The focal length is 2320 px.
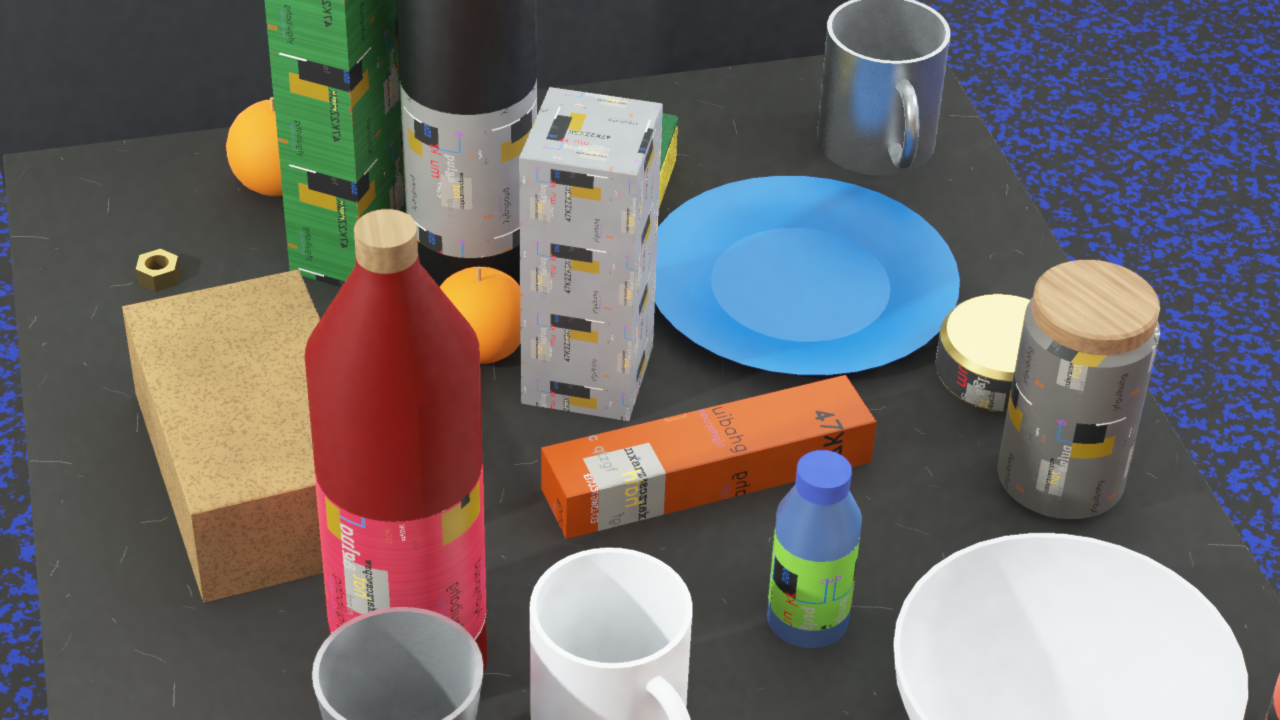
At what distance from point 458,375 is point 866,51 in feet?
2.162

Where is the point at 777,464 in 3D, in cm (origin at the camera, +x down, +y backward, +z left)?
(6.4, -142.3, -8.4)

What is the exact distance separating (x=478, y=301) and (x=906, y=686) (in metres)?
0.406

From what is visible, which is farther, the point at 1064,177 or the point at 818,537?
the point at 1064,177

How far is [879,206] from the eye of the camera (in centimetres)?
163.1

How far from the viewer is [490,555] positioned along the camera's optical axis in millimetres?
1386

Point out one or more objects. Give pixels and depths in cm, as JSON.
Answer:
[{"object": "bottle", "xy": [398, 438], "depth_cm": 115.0}]

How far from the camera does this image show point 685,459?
4.593 ft

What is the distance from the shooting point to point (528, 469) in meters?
1.442

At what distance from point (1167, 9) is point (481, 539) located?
7.630 feet

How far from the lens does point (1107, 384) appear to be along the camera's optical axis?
1341 mm

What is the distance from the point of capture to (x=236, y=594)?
135.5 centimetres

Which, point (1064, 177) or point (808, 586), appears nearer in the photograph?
point (808, 586)

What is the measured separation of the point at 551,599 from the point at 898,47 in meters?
0.627

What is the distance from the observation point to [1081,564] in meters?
1.322

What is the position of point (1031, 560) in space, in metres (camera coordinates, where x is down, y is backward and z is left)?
(0.114, -1.323, -0.223)

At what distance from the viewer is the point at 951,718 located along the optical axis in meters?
1.287

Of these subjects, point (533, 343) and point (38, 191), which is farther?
point (38, 191)
